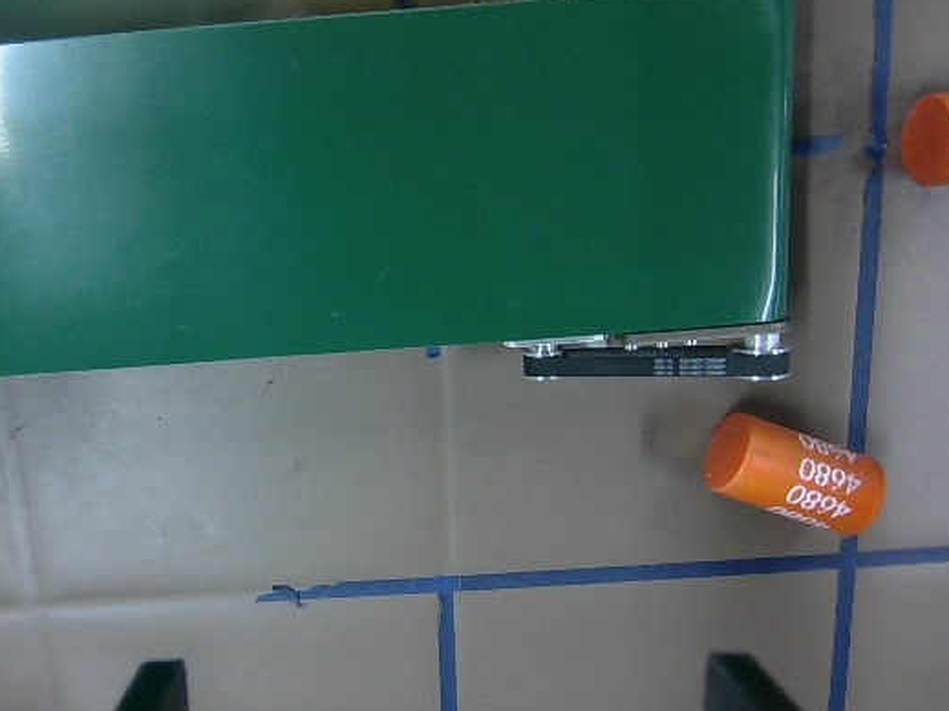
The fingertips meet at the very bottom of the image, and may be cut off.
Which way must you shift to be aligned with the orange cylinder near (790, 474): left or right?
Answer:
For the orange cylinder near (790, 474), it's right.
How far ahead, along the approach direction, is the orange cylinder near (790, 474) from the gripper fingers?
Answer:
0.288 m ahead.
